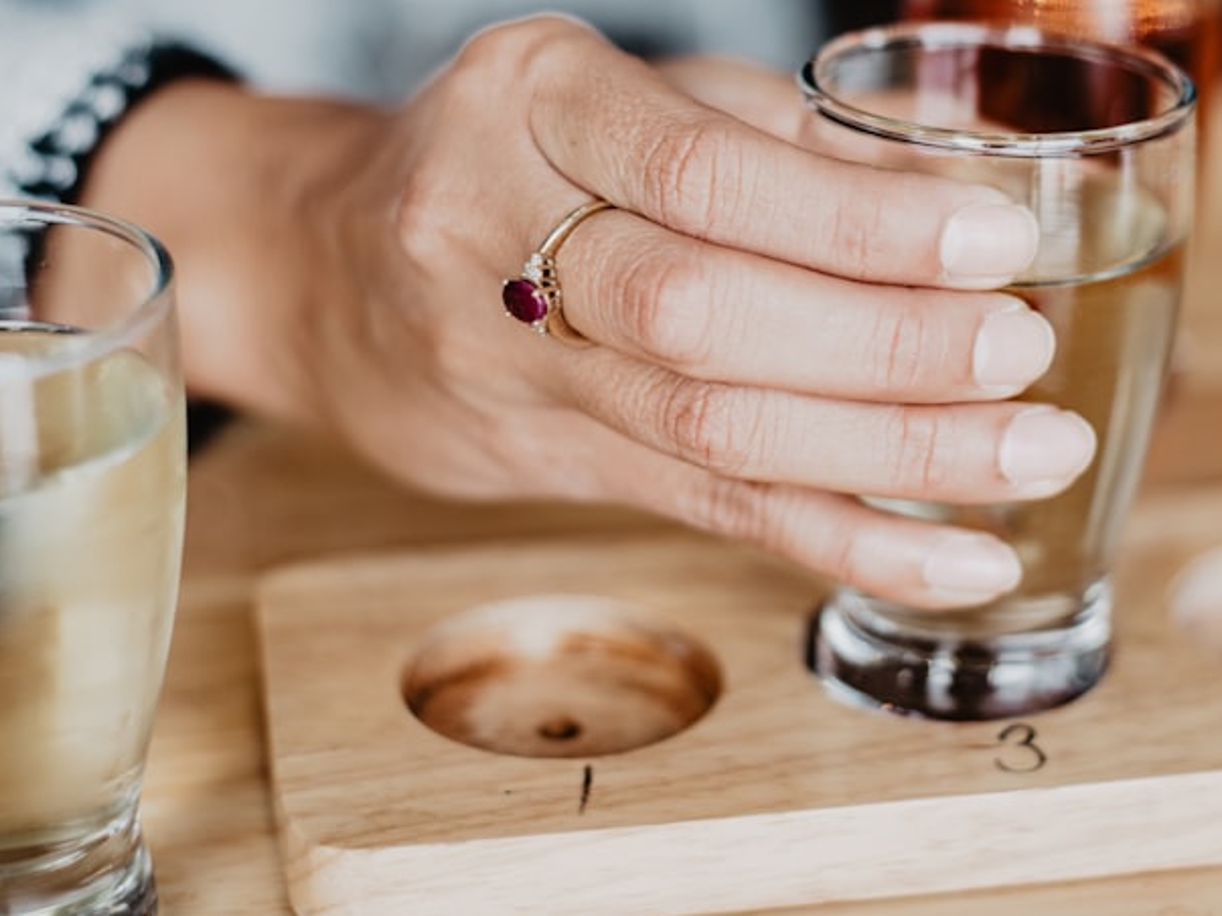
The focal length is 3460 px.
1. So how far is the pink gemstone ring at pixel (542, 280) from the clear drinking glass at pixel (1089, 298)?
76mm
2. Tell me the distance from the viewpoint to pixel (1004, 517).
481mm.
3. What distance separates pixel (27, 673) from pixel (1125, 165)?
About 159mm apart.
4. Work out how far the clear drinking glass at pixel (1089, 298) is from the camera's viewpoint.
About 473mm.
5. depth from camera for the pink gemstone ring at pixel (542, 280)
Looks like 481mm.
